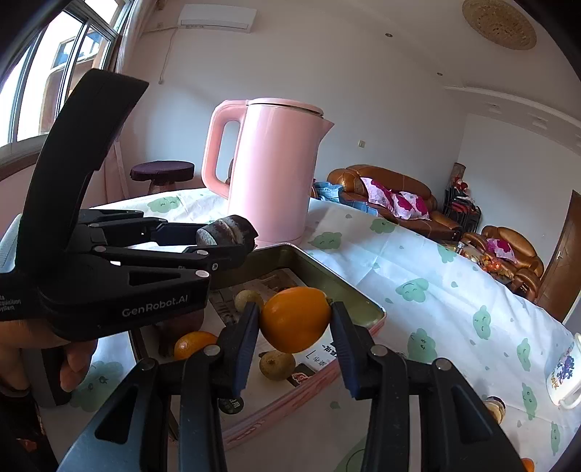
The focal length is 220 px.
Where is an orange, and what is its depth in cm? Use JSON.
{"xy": [295, 317], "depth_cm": 10.7}
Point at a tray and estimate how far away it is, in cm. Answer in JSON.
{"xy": [239, 426], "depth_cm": 8.6}
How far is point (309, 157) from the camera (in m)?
0.311
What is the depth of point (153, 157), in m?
1.857
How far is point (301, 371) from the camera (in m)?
0.167
